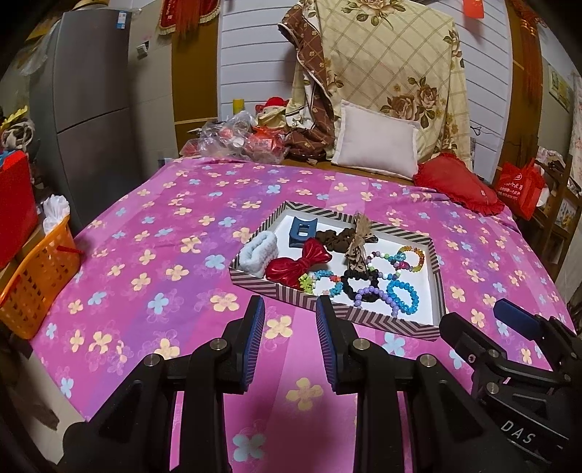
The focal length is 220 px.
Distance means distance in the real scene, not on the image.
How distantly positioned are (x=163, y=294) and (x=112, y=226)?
333mm

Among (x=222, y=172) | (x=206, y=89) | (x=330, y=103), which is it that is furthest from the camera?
(x=206, y=89)

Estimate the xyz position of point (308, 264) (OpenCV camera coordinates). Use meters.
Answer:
(0.027, 0.031, 0.349)

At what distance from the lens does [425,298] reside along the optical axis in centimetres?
32.4

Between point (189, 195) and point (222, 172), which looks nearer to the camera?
point (189, 195)

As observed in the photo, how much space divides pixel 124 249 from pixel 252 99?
1070 mm

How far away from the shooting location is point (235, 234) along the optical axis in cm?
44.0

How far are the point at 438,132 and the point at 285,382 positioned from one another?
1200mm

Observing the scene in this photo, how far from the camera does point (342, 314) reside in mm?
287

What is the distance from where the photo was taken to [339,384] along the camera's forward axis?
0.065 metres

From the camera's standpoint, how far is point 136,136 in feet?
4.167

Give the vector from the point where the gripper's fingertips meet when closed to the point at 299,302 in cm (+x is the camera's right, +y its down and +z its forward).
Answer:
(1.1, 4.5, 17.4)

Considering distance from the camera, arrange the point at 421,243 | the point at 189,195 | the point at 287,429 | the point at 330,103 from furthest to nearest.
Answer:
the point at 330,103 → the point at 189,195 → the point at 421,243 → the point at 287,429

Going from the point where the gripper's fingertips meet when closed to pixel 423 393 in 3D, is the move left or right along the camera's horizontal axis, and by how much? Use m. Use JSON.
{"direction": "right", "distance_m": 0.043}

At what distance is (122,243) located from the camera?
0.406m

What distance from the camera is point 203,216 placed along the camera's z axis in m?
0.502

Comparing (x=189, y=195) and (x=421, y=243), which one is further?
(x=189, y=195)

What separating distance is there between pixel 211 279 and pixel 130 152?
1276 millimetres

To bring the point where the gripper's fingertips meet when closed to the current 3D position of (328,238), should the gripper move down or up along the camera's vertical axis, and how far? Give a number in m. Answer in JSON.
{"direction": "up", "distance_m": 0.047}

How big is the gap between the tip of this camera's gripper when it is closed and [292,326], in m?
0.177

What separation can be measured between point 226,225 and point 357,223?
275 millimetres

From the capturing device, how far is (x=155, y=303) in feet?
0.980

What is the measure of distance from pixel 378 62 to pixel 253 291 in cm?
110.5

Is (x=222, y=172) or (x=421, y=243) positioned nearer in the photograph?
(x=421, y=243)

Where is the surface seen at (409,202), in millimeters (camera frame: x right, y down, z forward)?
(346, -125, 585)

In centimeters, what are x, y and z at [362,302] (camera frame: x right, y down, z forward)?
(10.8, 8.7, 32.1)

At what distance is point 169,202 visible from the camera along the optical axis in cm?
55.7
